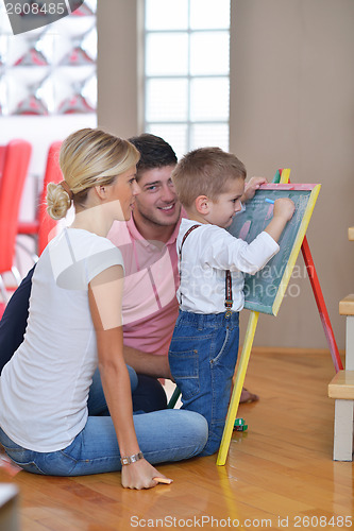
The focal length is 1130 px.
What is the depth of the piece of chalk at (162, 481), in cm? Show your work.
Endpoints: (153, 480), (172, 482)
True span ≈ 4.9 cm
Span in the image = √((172 − 153)² + (482 − 480)²) = 19 px
Depth = focal length × true span ÷ span in the image = 1130 × 4.9 ÷ 19 = 291.4 cm
